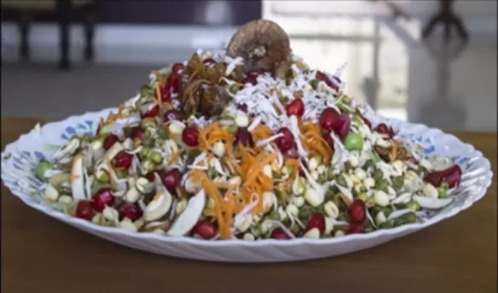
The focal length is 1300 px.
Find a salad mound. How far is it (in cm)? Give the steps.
Position in the image: (246, 153)
Endpoints: (41, 163), (460, 170)
Size in the image = √((460 - 41)² + (170 - 163)²) = 419 px
True size ≈ 22.4 cm
Depth = focal length · true size / size in the image = 1300 · 22.4 / 419 = 69.5 cm
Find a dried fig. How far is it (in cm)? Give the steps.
Position in the image: (260, 46)
Endpoints: (229, 42), (290, 49)
Size in the image = √((290 - 229)² + (49 - 42)²) = 61 px
True size ≈ 3.4 cm
Depth = focal length · true size / size in the image = 1300 · 3.4 / 61 = 72.5 cm
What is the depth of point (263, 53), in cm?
73.6
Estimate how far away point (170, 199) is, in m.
0.663
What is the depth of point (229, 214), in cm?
65.4
